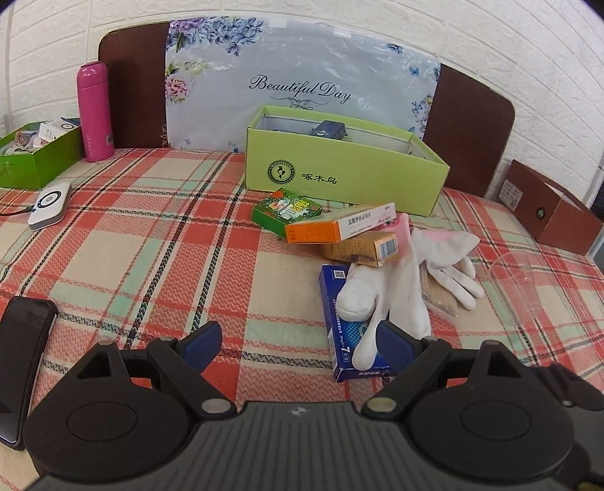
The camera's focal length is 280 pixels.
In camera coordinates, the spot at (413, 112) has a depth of forty-three centimetres.
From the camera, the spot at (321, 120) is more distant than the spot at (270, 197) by eleven centimetres.
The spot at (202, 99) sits forty-two centimetres from the camera.
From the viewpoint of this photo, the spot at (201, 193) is thirty-five centimetres away.
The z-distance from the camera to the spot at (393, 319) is nineteen centimetres.
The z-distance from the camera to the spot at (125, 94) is forty centimetres.
